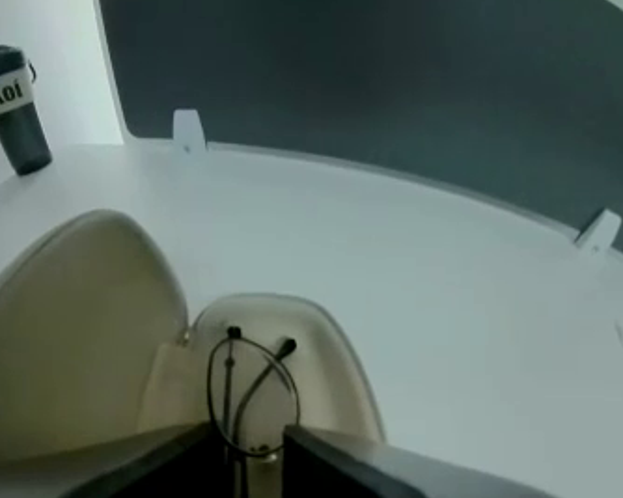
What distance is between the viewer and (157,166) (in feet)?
1.039

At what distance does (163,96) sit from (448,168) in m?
0.349

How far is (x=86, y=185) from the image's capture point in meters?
0.275

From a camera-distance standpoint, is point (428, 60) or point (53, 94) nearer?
point (428, 60)

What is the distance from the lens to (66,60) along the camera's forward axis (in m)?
0.346

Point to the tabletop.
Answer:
[528, 347]

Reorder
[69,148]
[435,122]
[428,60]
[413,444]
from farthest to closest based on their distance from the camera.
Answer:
1. [69,148]
2. [435,122]
3. [428,60]
4. [413,444]

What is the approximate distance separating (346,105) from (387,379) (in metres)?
0.263

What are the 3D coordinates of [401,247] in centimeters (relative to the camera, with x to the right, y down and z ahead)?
(8.0, -0.2, 25.4)

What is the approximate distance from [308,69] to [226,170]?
0.466ft

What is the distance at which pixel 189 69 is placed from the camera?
0.932 feet

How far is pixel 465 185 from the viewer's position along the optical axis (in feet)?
1.036

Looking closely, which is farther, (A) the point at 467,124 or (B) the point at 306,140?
(B) the point at 306,140

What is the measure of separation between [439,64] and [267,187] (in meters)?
0.210

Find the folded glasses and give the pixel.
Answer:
[245,401]

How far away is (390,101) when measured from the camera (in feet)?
0.917

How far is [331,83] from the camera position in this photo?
0.278 metres

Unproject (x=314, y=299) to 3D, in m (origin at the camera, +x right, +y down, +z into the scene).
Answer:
(0.002, 0.034, 0.194)

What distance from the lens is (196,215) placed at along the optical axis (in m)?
0.247
